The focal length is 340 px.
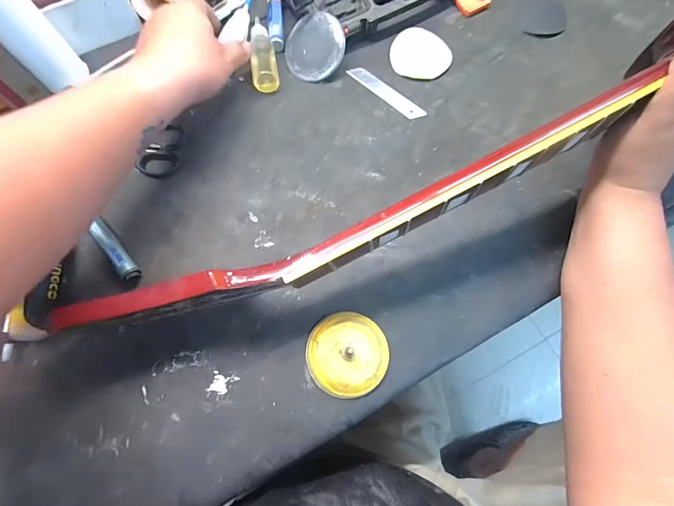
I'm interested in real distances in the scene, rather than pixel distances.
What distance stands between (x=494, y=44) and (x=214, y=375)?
49.0 cm

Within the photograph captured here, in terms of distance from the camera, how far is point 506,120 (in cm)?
38.4

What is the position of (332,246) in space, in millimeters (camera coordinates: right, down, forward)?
(-3, -5, 254)

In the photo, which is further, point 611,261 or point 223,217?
point 223,217

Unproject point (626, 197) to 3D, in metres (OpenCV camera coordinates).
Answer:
(0.236, -0.045, 0.280)

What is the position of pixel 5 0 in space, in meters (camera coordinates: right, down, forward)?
(-0.300, -0.229, 0.313)

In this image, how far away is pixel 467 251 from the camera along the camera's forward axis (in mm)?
339

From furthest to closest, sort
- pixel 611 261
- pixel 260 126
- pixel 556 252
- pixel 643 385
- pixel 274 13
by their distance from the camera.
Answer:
pixel 274 13
pixel 260 126
pixel 556 252
pixel 611 261
pixel 643 385

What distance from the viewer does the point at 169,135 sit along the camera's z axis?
374 millimetres

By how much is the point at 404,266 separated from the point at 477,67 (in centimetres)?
26.8

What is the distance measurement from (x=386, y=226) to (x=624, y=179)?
202 mm

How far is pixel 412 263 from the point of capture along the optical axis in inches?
13.28

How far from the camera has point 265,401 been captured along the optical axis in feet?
0.977

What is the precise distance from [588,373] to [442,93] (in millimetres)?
320

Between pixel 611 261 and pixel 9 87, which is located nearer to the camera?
pixel 611 261

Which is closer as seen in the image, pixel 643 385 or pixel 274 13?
pixel 643 385

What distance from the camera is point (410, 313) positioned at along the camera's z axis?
322mm

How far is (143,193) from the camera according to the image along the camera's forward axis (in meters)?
0.360

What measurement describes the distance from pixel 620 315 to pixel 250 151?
14.65 inches

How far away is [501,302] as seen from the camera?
32.7 cm

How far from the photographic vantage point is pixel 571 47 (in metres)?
0.418

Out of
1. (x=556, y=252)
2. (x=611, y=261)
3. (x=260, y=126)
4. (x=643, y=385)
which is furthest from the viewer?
(x=260, y=126)

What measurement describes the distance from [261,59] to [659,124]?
0.378m
